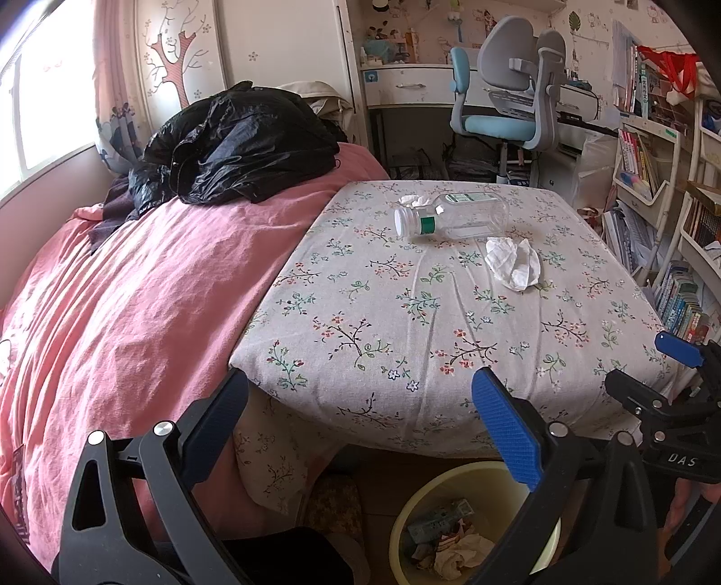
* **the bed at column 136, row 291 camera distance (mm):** 267
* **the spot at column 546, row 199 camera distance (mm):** 455
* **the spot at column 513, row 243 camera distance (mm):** 308
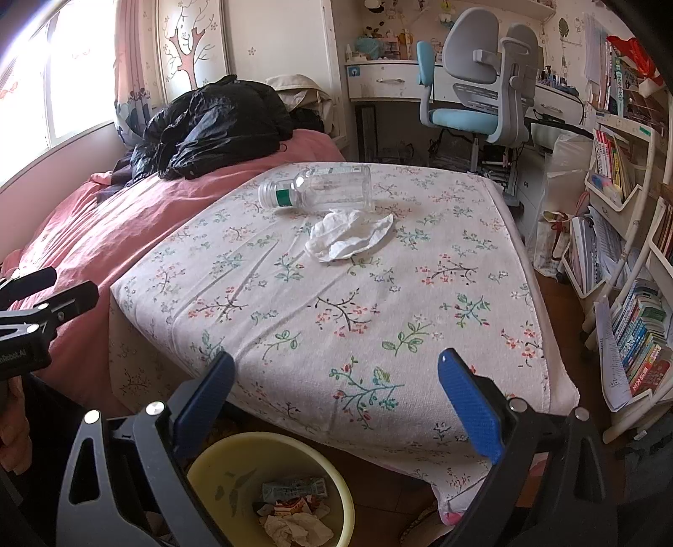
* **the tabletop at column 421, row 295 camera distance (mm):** 207
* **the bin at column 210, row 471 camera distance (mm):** 254
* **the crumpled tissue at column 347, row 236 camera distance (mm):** 280
